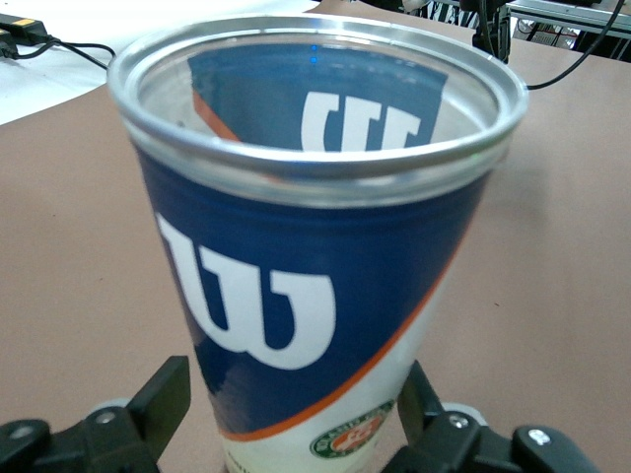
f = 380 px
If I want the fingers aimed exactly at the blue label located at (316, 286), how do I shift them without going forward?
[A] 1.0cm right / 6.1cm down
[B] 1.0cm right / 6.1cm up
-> B
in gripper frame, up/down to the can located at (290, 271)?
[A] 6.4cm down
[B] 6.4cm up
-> B
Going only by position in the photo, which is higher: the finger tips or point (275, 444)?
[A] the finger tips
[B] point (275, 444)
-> A
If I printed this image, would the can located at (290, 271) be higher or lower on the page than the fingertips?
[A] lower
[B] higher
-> B
